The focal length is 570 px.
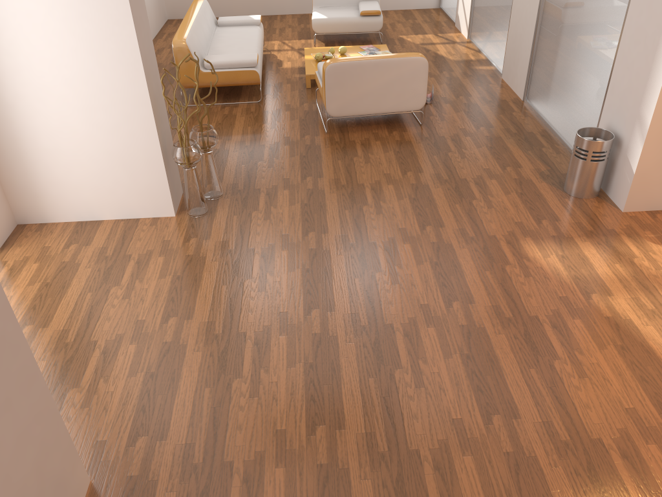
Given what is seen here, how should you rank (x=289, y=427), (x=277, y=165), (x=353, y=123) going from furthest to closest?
(x=353, y=123) > (x=277, y=165) > (x=289, y=427)

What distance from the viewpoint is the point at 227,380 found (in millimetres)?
2834

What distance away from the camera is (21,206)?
4010 mm

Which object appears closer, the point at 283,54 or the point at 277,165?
the point at 277,165

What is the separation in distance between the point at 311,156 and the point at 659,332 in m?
2.90

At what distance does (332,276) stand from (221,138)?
230cm

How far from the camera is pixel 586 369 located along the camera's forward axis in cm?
283

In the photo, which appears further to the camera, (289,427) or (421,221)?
(421,221)

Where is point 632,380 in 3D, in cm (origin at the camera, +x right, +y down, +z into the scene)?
(145, 63, 277)

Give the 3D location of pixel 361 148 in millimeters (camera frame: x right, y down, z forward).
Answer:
(260, -864, 4962)

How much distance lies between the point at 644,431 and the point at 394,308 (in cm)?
133

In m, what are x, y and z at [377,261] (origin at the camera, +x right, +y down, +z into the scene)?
(0.29, 0.08, 3.61)

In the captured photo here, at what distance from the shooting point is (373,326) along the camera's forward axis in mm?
3125

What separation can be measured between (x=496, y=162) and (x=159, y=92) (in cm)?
266

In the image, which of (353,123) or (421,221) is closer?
(421,221)

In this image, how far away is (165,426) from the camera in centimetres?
262

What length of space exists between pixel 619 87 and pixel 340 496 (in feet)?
10.9

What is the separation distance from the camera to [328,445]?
2.51 m

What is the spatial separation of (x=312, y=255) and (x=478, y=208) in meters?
1.29

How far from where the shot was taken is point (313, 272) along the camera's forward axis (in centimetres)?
353

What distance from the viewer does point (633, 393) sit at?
8.86ft

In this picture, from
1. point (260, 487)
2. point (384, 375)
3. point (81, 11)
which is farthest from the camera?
point (81, 11)

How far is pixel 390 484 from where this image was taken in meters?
2.35
